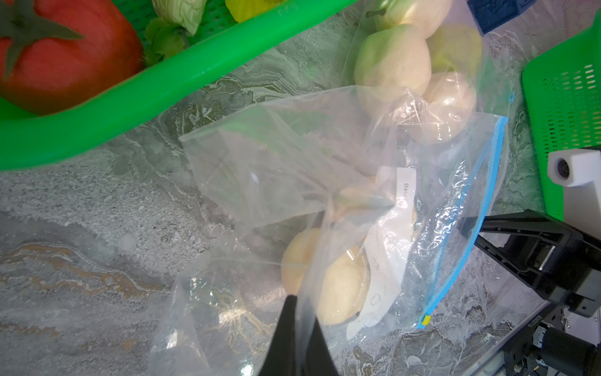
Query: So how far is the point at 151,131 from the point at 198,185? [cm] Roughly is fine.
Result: Estimated: 5 cm.
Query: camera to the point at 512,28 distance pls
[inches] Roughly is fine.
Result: Looks like 15 in.
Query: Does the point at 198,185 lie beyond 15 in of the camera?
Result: Nope.
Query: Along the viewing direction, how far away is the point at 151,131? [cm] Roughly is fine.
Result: Estimated at 17 cm.
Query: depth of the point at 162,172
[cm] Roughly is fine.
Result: Depth: 18 cm.
